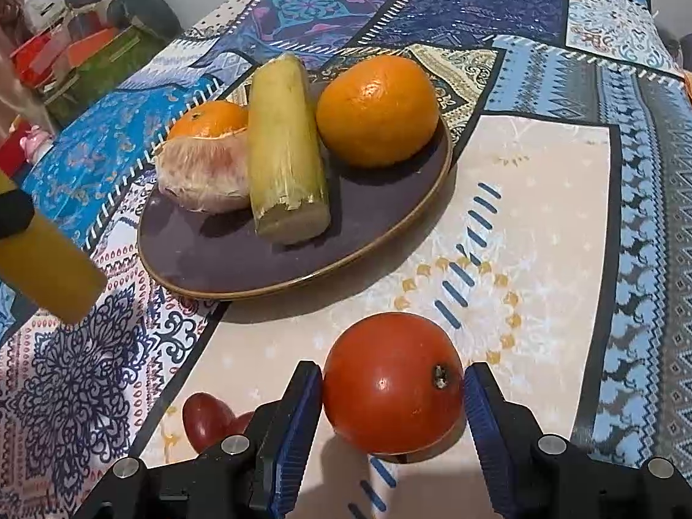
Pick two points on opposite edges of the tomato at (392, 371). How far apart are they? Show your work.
True span ≈ 4.5 cm
Edge pixels: (392, 312), (392, 454)
Span in pixels = 454 - 312 = 142 px
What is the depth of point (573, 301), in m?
0.149
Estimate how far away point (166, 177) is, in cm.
16.0
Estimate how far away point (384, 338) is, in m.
0.112
